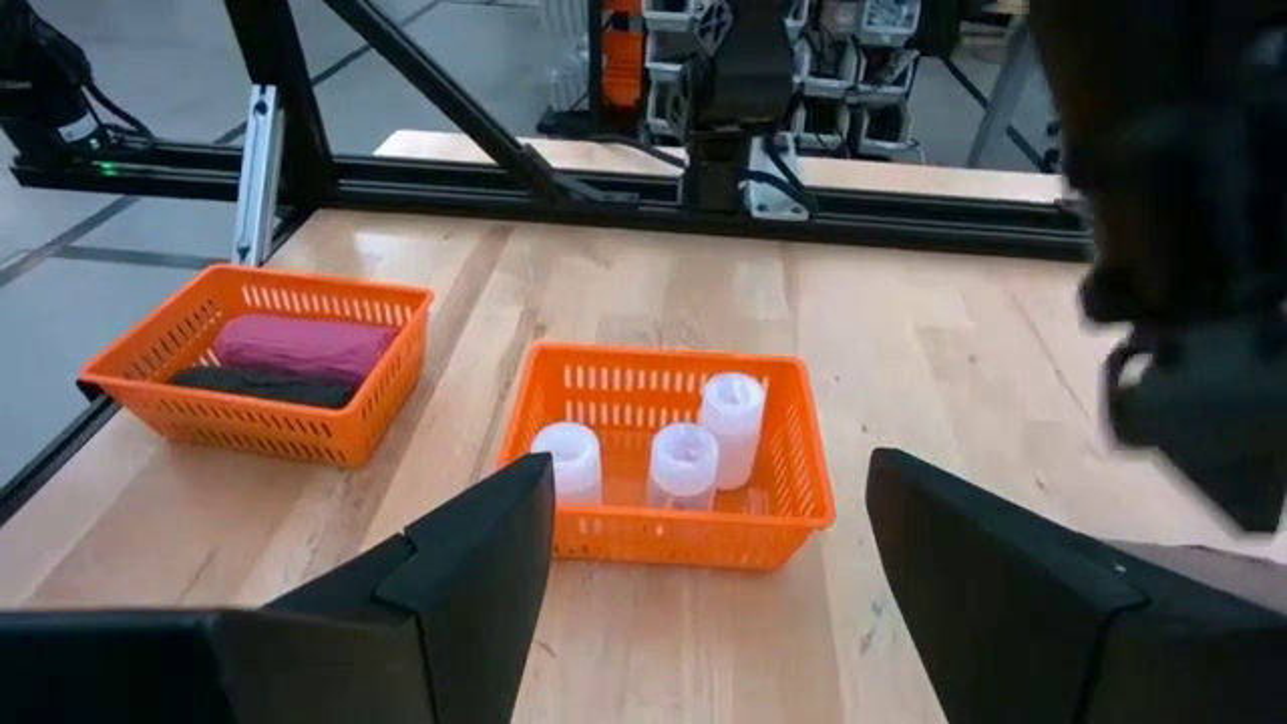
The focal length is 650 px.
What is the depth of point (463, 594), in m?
0.068
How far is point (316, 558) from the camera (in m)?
0.318
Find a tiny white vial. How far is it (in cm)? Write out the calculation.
Position in the image: (570, 441)
Edge pixels: (567, 423), (567, 501)
Span in the image = 501 - 423 = 78 px
Real span ≈ 3.6 cm
Distance from the camera = focal length * real span / span in the image = 650 * 3.6 / 78 = 30.0 cm
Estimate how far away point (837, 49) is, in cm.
198.1
